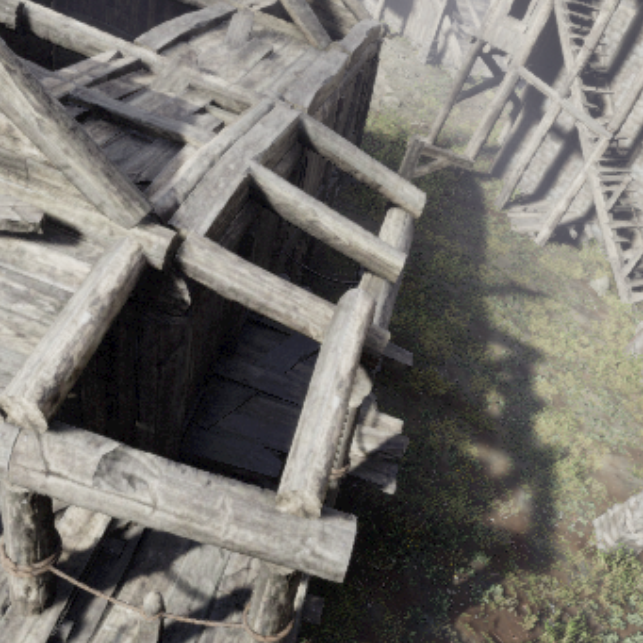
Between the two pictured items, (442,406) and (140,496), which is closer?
(140,496)

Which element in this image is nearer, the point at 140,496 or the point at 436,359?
the point at 140,496

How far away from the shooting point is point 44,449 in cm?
508

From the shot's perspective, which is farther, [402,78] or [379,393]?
[402,78]

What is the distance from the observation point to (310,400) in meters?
5.56

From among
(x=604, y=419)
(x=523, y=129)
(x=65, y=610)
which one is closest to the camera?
(x=65, y=610)

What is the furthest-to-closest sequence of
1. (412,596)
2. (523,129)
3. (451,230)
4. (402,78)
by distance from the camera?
(402,78), (523,129), (451,230), (412,596)

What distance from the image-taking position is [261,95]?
1022 cm

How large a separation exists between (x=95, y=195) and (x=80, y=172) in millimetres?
225

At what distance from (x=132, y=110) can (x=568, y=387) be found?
13.0 metres

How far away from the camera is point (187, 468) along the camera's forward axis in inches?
205

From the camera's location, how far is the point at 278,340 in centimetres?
1056

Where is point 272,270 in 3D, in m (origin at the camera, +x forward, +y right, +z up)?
(11.68, -0.87, 0.87)

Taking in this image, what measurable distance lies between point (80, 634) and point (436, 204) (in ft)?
65.4

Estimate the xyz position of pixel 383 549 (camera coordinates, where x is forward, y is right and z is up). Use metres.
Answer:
(10.84, 1.18, -4.33)

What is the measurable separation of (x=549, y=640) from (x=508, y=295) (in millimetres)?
11998

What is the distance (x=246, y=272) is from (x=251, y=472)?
9.72 ft

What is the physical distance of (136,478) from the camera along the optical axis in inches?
201

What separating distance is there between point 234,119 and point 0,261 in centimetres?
451

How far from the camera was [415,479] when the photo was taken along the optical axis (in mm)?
12470

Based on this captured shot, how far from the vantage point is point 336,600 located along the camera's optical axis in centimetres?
941

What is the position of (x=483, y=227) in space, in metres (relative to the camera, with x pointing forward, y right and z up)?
(22.73, 6.10, 3.37)

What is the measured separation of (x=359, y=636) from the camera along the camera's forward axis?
31.1 feet
